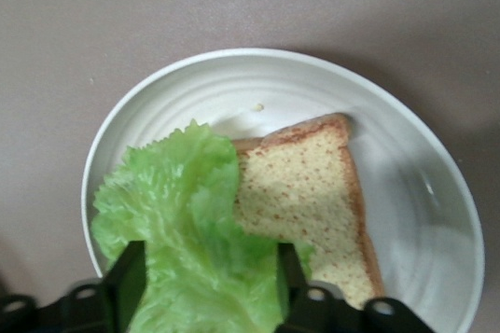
Must the end effector translate rightward to align with the lettuce at (189, 220)? Answer: nope
Quick one: depth of the lettuce at (189, 220)? No need to be exact. Use a full sentence. Answer: The distance between the camera and the lettuce at (189, 220) comes out to 17 centimetres.
According to the camera on the gripper, do we move up or down to point at the lettuce at (189, 220)? Use a full sentence. Answer: In the gripper's camera frame, the direction toward the lettuce at (189, 220) is up.
